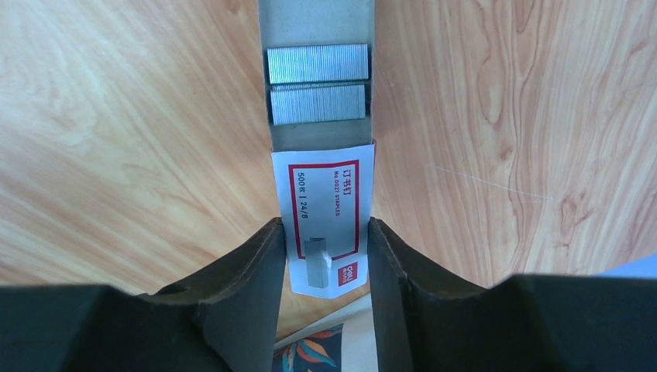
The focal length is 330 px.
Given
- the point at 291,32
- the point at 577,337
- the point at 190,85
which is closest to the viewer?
the point at 577,337

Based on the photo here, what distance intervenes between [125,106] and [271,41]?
82 millimetres

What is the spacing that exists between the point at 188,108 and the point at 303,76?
7.0 cm

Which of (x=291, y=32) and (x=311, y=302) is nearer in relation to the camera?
(x=291, y=32)

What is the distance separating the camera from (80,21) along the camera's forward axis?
12.0cm

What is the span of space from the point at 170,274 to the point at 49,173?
10.0 centimetres

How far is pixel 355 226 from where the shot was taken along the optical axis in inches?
5.30

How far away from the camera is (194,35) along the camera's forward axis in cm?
13.1

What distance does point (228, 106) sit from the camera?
15.4cm

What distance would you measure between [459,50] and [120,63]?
0.490ft

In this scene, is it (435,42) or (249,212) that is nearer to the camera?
(435,42)

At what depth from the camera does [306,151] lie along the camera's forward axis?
11.8 centimetres

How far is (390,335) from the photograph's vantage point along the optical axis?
0.265 ft

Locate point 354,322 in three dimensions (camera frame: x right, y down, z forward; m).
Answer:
(0.026, 0.123, 0.293)

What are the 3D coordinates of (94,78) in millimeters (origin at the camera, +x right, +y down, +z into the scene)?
(-94, -43, 134)

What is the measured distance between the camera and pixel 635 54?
0.180 meters

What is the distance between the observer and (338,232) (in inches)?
5.27

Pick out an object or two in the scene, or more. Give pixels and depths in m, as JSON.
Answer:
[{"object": "red label", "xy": [324, 209], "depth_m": 0.129}]
